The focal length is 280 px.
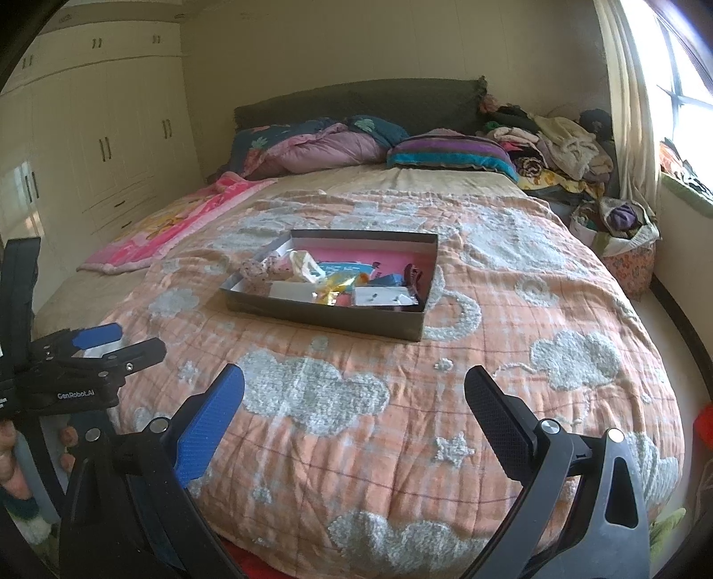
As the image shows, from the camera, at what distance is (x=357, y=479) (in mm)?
191

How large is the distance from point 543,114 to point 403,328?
7.717 ft

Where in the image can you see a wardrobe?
[103,147]

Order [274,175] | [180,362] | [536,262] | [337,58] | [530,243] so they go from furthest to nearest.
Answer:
[337,58], [274,175], [530,243], [536,262], [180,362]

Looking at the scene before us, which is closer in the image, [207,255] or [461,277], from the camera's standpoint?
[461,277]

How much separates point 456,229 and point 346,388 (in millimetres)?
441

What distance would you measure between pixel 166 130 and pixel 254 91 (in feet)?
3.254

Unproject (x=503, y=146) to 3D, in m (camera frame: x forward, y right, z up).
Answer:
(1.264, 0.871, 0.856)

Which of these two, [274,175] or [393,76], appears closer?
[274,175]

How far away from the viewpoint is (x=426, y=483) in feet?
0.585

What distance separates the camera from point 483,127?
4.948 feet

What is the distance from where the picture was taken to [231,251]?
579mm

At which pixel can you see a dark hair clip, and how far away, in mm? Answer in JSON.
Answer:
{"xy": [411, 274], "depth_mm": 363}

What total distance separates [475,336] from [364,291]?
0.142 m

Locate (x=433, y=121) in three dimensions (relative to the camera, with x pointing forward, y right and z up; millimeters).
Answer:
(1697, 591, 1279)

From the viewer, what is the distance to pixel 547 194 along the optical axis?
4.117 ft

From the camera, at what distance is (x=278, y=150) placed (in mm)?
1272

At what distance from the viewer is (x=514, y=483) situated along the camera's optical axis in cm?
15.7

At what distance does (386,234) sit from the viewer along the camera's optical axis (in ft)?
1.605
